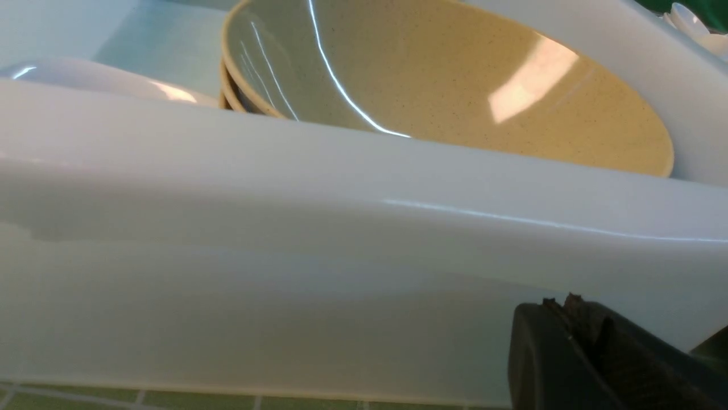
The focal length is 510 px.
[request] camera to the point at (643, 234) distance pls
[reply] roughly 12.3 centimetres
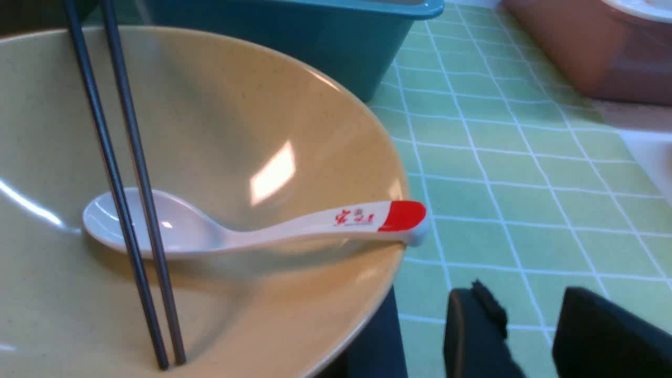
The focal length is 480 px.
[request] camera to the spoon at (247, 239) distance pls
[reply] roughly 22.5 centimetres
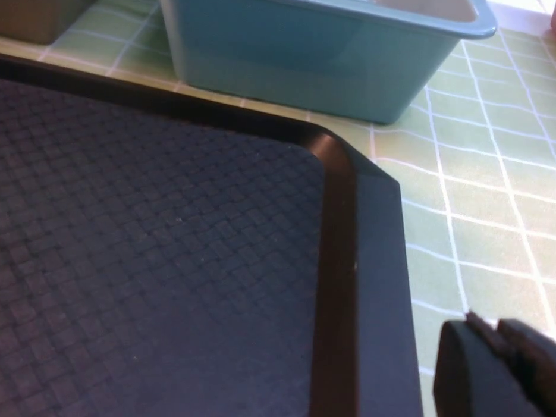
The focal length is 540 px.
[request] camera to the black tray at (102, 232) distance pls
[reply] roughly 25.9 centimetres
